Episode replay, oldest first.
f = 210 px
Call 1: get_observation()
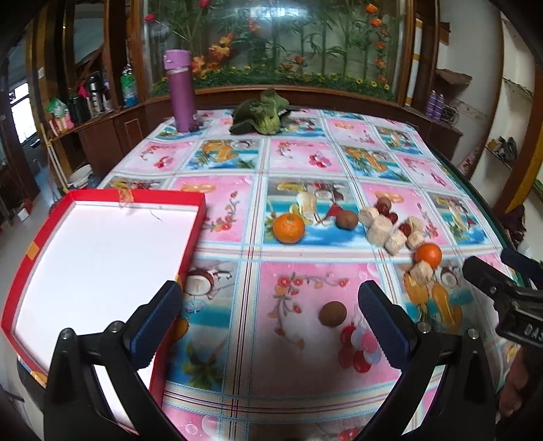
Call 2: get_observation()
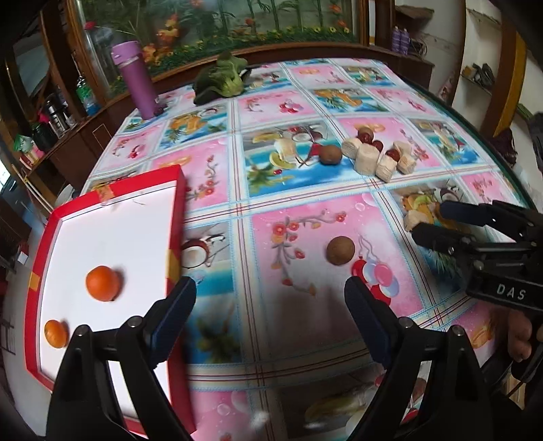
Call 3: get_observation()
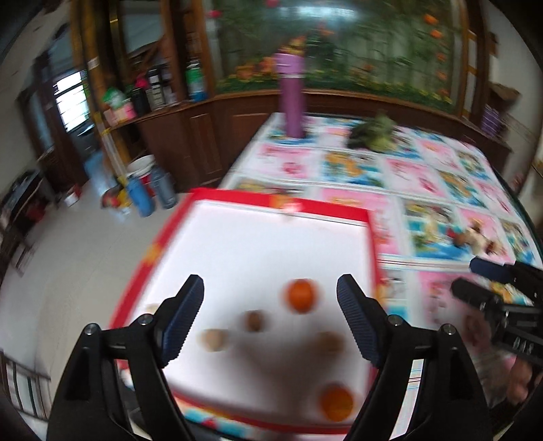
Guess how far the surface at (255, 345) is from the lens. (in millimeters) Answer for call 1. 140
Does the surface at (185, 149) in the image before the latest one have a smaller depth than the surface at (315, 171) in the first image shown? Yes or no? Yes.
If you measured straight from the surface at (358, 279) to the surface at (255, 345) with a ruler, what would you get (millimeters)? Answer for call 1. 112
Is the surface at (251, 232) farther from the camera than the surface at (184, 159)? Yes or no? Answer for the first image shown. No.
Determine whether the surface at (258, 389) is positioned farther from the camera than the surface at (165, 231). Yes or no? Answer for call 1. No.
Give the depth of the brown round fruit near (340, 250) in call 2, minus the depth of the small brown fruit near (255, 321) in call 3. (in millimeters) -35
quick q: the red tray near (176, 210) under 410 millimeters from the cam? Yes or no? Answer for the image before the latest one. Yes.
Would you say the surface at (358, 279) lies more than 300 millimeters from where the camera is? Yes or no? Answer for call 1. No.
